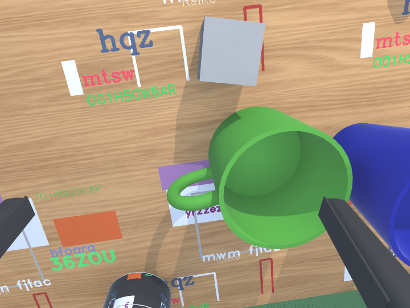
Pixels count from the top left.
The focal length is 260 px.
**Should the hand be moved left or right to match up with the mug @ (x=269, y=177)?**
right

**Robot, how far forward along the tool axis is the mug @ (x=269, y=177) from your fingertips?**
12.4 centimetres

**find the forward offset of the cup @ (x=381, y=180) from the fingertips along the tool axis**
5.8 centimetres

**I need to line up with the block. How far sideways?**
right: 2.7 centimetres

**Is the target, the cup @ (x=381, y=180), left or right of where the fingers are?**
right

**How far must the end effector move forward until its tips are level with the block?**
10.8 centimetres

